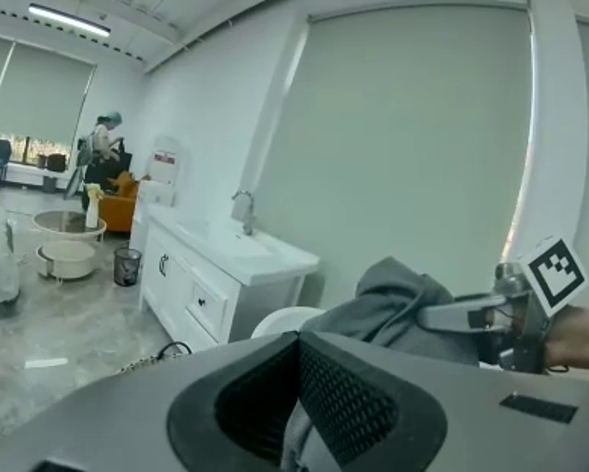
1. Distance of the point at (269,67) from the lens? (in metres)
1.55 m.
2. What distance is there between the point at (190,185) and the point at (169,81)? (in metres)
2.35 m.
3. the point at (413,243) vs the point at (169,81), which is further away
The point at (169,81).
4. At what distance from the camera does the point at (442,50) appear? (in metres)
0.97 m.
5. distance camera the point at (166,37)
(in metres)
2.38 m.
